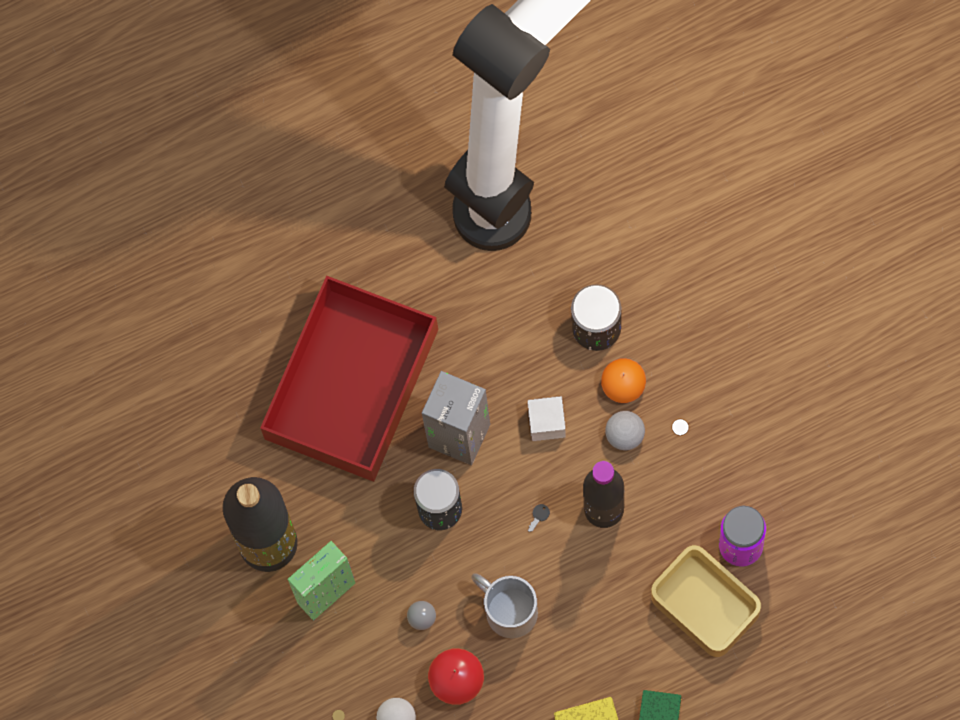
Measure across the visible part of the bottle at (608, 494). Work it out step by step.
True span: about 5.8 cm
Edge pixels: (583, 494), (623, 494)
Span in the image = 623 - 583 = 40 px
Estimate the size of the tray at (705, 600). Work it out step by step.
True span: about 15.1 cm
Edge pixels: (668, 567), (743, 634)
Span in the image = sqrt((743 - 668)^2 + (634 - 567)^2) = 101 px
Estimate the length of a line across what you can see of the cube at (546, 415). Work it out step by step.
True span: about 5.8 cm
Edge pixels: (544, 399), (549, 438)
Span in the image = sqrt((549 - 544)^2 + (438 - 399)^2) = 39 px
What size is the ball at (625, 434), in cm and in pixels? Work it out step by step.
True span: about 5.6 cm
Edge pixels: (625, 411), (625, 449)
Span in the image = 449 - 411 = 38 px
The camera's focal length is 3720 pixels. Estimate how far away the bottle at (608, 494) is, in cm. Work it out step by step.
Distance = focal length * true span / span in the image = 3720 * 5.8 / 40 = 539.4 cm
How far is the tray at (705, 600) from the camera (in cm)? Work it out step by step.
Distance = focal length * true span / span in the image = 3720 * 15.1 / 101 = 556.2 cm
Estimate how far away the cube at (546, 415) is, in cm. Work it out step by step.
Distance = focal length * true span / span in the image = 3720 * 5.8 / 39 = 553.2 cm
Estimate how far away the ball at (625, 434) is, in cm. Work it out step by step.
Distance = focal length * true span / span in the image = 3720 * 5.6 / 38 = 548.2 cm
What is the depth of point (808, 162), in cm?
565.1
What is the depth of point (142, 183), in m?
5.68
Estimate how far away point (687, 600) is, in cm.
547.3
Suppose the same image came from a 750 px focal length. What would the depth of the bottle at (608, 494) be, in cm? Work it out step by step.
Distance = focal length * true span / span in the image = 750 * 5.8 / 40 = 108.8 cm
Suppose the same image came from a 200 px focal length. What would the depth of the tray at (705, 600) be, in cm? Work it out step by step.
Distance = focal length * true span / span in the image = 200 * 15.1 / 101 = 29.9 cm
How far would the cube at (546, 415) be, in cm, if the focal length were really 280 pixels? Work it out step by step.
Distance = focal length * true span / span in the image = 280 * 5.8 / 39 = 41.6 cm
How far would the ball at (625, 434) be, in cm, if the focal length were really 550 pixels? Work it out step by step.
Distance = focal length * true span / span in the image = 550 * 5.6 / 38 = 81.1 cm
